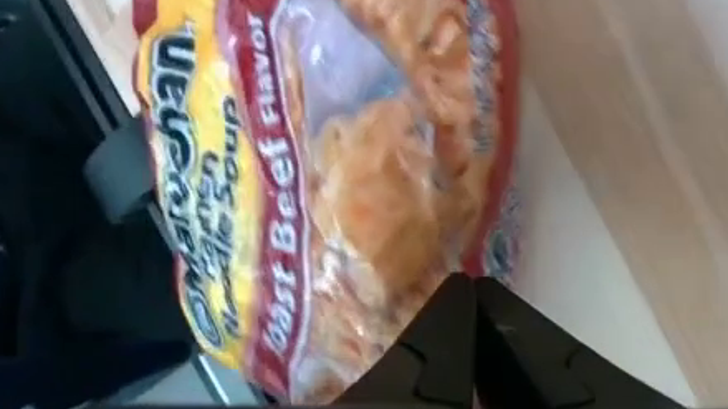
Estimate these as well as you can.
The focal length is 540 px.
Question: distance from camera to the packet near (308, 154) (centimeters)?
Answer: About 11.1 centimeters.

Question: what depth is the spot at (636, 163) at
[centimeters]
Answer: About 11.5 centimeters.

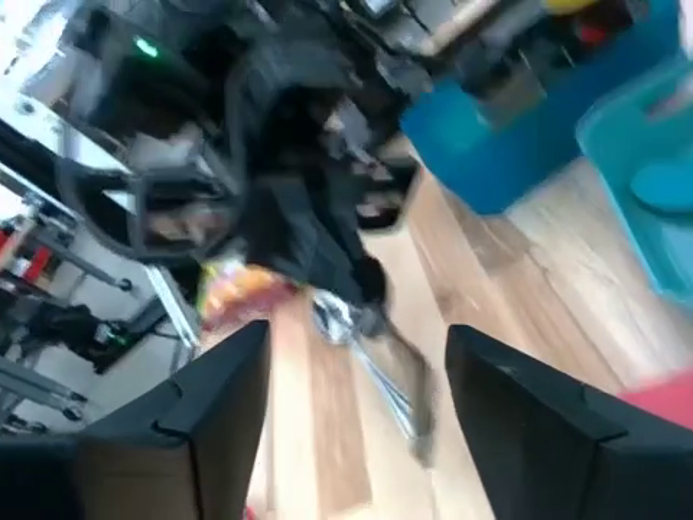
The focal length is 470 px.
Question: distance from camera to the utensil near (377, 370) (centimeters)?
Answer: About 36.8 centimeters.

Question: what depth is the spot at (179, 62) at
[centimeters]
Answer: About 28.0 centimeters.

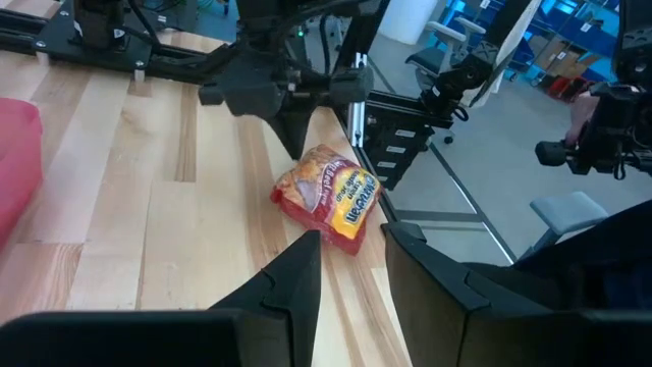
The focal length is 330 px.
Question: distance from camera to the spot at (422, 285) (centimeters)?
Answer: About 7.7 centimeters.

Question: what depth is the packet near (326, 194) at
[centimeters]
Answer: About 36.1 centimeters.

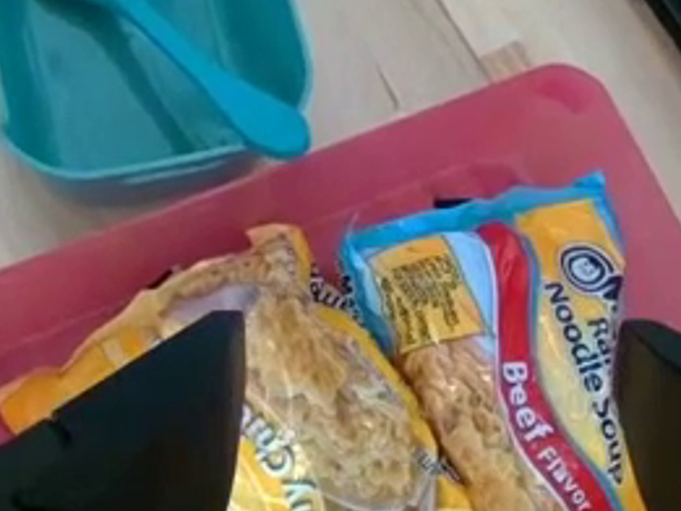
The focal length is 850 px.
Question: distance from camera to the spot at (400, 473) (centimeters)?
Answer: About 26.0 centimeters.

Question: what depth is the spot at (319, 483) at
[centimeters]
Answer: About 26.5 centimeters.

